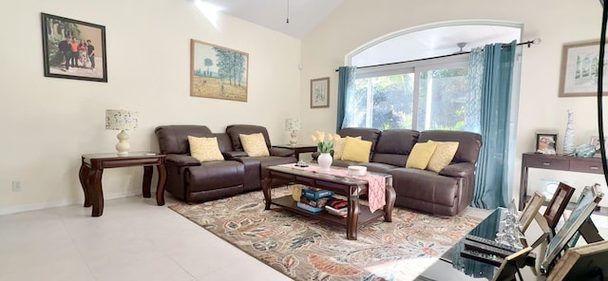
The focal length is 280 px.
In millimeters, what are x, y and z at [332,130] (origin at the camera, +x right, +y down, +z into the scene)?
(537, -191, 5453)

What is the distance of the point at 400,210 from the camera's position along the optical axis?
341 cm

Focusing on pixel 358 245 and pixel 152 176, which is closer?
pixel 358 245

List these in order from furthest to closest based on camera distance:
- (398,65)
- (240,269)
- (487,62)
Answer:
1. (398,65)
2. (487,62)
3. (240,269)

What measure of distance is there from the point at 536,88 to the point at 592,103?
531mm

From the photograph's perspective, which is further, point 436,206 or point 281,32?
point 281,32

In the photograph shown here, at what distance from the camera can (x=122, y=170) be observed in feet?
12.5

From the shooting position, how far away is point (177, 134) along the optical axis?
4031 mm

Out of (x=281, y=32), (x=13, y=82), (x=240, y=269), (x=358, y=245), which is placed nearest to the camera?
(x=240, y=269)

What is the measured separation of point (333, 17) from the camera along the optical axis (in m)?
5.41

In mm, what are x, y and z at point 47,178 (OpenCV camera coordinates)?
(-2952, 444, 3279)

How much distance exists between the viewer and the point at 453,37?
440cm

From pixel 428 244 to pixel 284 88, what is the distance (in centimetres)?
412

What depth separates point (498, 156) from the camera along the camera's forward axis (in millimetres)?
3645

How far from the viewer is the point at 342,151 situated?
4.41 meters

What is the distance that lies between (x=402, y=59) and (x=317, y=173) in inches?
119

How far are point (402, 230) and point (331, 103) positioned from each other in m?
3.18

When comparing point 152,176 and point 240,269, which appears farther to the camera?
point 152,176

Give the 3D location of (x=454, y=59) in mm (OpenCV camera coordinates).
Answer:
(2182, -1177, 4121)

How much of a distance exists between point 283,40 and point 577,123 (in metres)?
4.65

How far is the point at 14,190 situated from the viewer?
10.2ft

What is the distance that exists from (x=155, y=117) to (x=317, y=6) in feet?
11.1

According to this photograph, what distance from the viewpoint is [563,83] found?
3287 millimetres
